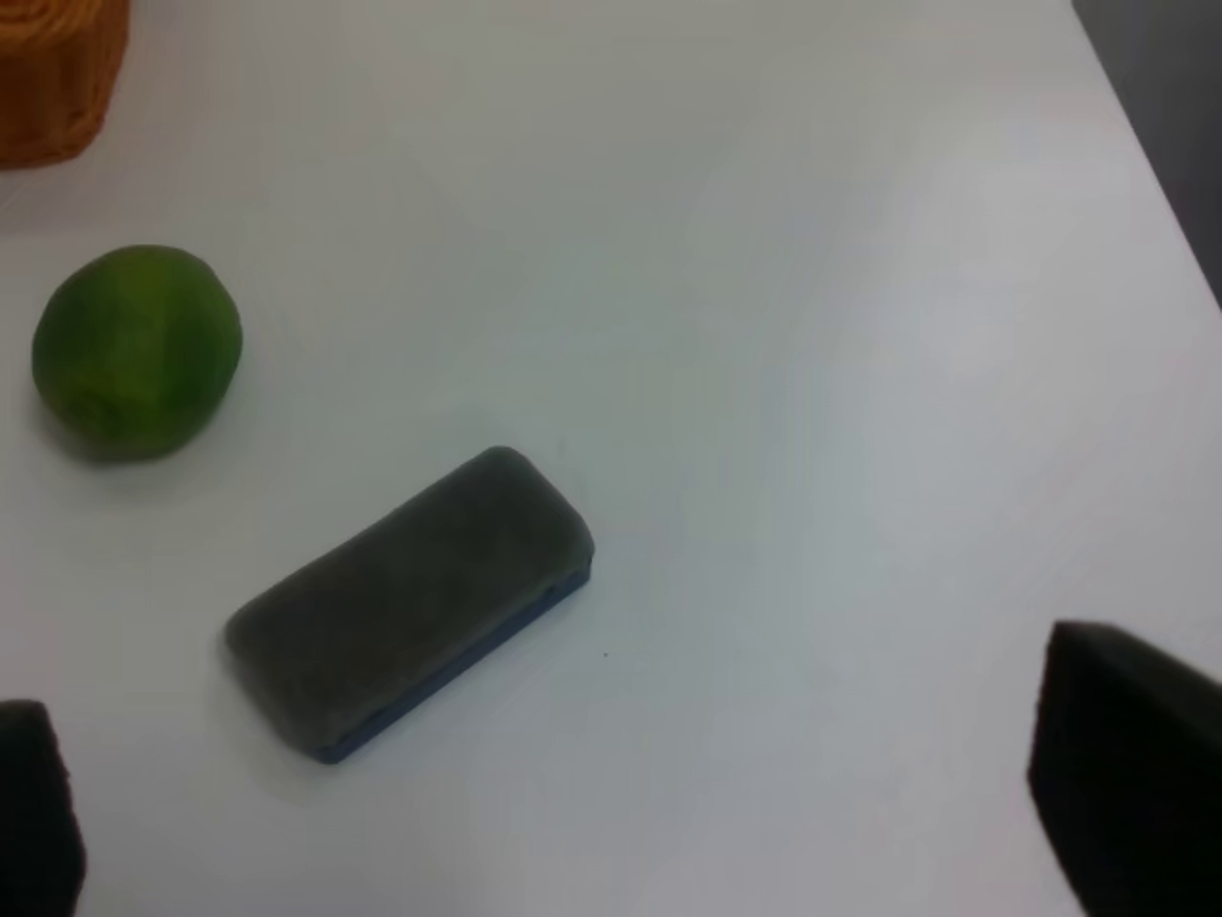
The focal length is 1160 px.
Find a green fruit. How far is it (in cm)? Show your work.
Position in the image: (134, 348)
Opposite edges: (53, 413), (227, 289)
Size in the image = √((227 - 53)² + (413 - 289)²) = 214 px
Physical size ≈ 5.7 cm
Distance = focal length × physical size / size in the image = 1160 × 5.7 / 214 = 30.9 cm
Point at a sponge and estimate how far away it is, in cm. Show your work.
Position in the image: (409, 595)
Opposite edges: (258, 707), (558, 493)
Size in the image = √((558 - 258)² + (707 - 493)²) = 369 px
Physical size ≈ 9.7 cm
Distance = focal length × physical size / size in the image = 1160 × 9.7 / 369 = 30.5 cm
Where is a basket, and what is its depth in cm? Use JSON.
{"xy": [58, 79], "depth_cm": 35.3}
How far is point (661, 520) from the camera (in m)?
0.345
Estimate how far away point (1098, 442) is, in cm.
37.8
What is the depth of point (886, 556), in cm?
34.9
